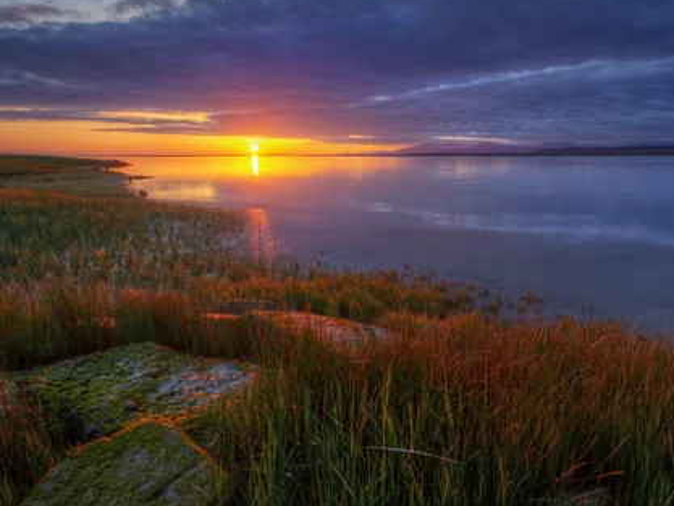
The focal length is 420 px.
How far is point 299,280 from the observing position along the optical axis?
15098 millimetres

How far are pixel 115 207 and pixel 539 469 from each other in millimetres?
31562

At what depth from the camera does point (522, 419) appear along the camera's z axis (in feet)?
8.33

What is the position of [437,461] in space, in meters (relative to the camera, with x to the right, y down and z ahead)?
(0.56, 1.15, 2.32)

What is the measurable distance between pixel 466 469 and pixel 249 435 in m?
1.23

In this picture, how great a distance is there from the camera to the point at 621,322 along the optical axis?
10.4 metres

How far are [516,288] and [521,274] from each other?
85.7 inches

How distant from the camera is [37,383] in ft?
12.1

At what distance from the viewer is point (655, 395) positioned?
2929 mm

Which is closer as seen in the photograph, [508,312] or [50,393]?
[50,393]

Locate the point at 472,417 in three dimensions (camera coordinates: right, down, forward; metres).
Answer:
(0.89, 1.07, 2.71)

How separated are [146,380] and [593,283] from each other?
16.8 metres

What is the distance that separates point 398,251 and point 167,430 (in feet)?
63.4

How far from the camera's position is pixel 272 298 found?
11.6m

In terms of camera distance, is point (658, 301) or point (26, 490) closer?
point (26, 490)

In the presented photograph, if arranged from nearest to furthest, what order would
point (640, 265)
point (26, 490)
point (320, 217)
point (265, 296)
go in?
1. point (26, 490)
2. point (265, 296)
3. point (640, 265)
4. point (320, 217)

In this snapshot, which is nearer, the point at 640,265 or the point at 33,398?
the point at 33,398

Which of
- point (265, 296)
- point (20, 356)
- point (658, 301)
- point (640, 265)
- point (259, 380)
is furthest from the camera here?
point (640, 265)

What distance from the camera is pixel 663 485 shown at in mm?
2016

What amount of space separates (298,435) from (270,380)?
636mm

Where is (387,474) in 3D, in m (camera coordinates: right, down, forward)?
(0.26, 1.10, 2.12)

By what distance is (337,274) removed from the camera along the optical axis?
16254 mm

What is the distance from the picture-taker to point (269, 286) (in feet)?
42.4
